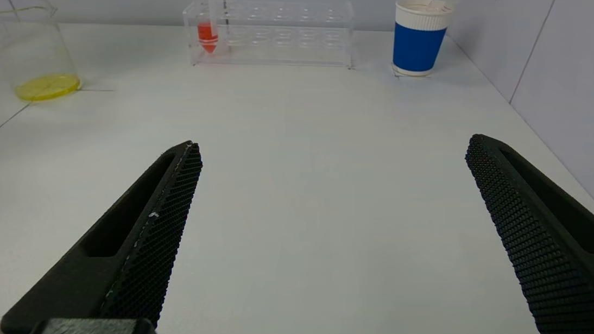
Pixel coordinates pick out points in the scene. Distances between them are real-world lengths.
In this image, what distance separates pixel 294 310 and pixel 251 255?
54mm

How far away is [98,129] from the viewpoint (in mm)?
390

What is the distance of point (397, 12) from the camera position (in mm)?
465

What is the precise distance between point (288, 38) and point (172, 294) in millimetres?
420

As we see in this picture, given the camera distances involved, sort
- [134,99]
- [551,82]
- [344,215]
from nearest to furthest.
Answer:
[344,215], [551,82], [134,99]

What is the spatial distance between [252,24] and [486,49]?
0.40 meters

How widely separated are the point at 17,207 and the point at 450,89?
0.49m

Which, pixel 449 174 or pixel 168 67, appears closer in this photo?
pixel 449 174

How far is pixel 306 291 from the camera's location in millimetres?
238

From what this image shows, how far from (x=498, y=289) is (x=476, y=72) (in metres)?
0.38

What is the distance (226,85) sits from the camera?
474 millimetres

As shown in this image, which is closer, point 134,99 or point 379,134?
point 379,134

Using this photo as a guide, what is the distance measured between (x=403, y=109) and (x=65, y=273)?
0.41 meters

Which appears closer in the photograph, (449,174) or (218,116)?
(449,174)

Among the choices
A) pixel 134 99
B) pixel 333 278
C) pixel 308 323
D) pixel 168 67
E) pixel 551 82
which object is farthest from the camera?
pixel 168 67

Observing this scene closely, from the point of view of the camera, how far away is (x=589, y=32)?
316 millimetres

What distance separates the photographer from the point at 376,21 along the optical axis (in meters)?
0.66

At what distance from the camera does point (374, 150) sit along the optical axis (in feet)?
1.19

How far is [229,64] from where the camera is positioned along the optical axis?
0.53 m

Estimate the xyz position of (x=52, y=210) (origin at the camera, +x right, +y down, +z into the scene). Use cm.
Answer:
(-20.1, 3.6, 29.5)

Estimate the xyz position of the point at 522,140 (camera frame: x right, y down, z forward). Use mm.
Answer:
(248, -29, 379)

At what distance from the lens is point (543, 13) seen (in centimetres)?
38.0

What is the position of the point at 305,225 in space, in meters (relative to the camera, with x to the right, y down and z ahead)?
(0.007, 0.047, 0.283)
